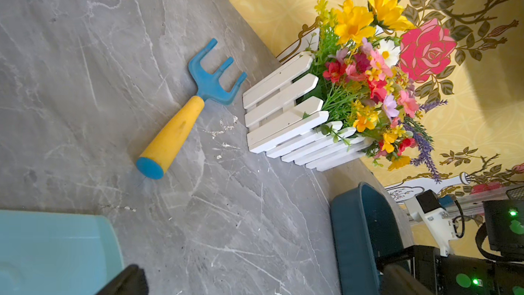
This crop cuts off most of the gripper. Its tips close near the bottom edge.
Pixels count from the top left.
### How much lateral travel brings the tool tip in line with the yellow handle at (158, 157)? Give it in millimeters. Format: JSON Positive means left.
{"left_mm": 87}

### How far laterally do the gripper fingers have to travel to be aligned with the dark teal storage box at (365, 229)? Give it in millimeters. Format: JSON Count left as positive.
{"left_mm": -155}

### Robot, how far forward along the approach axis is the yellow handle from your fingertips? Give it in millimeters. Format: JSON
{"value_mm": 120}

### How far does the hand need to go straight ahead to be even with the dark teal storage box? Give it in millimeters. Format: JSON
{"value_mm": 206}

